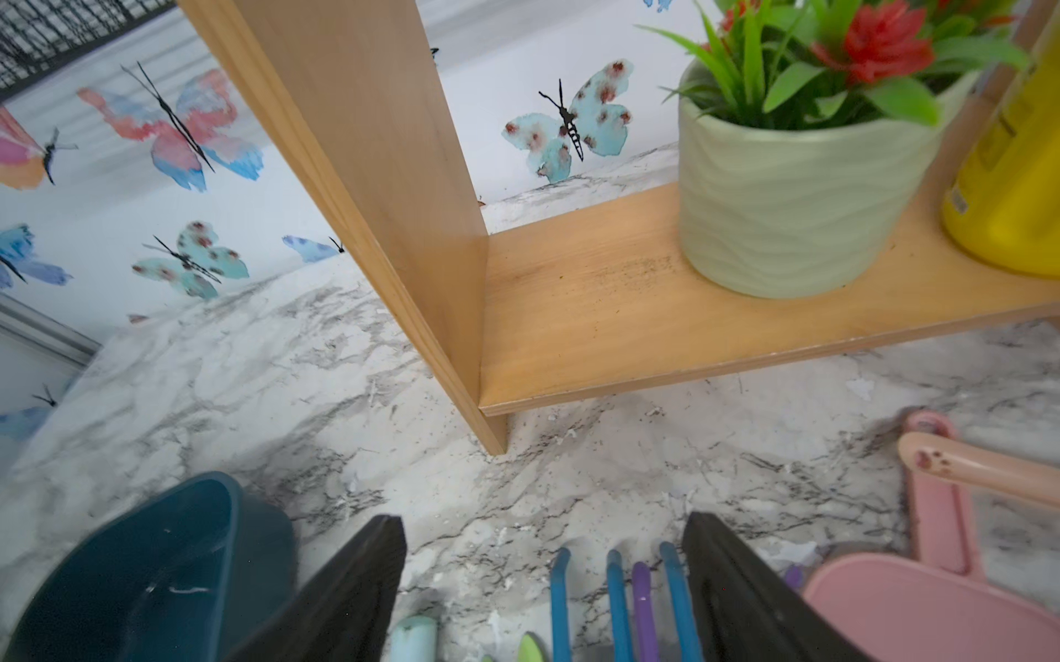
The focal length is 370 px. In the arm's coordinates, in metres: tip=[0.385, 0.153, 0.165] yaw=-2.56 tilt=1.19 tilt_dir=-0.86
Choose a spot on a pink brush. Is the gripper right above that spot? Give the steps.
Pink brush: at (925, 610)
Where the gripper would land: (608, 606)
Error right in the image ≈ 0.143 m
Error up in the image ≈ -0.002 m
Image right, in the arm's axes = (cos(yaw), sin(yaw)) = (cos(-2.56), sin(-2.56)) = (-0.836, -0.549)
Image up, in the arm's axes = (-sin(yaw), cos(yaw)) = (0.549, -0.836)
Move = error right × image right + error up × image up = 0.143 × (-0.836, -0.549) + (-0.002) × (0.549, -0.836) = (-0.121, -0.077) m
New position = tip + move = (0.385, 0.153) + (-0.121, -0.077) = (0.264, 0.076) m
Distance to move = √((-0.121)² + (-0.077)²) = 0.143 m
Lined up (within 0.02 m)? 0.143 ≥ 0.02, so no
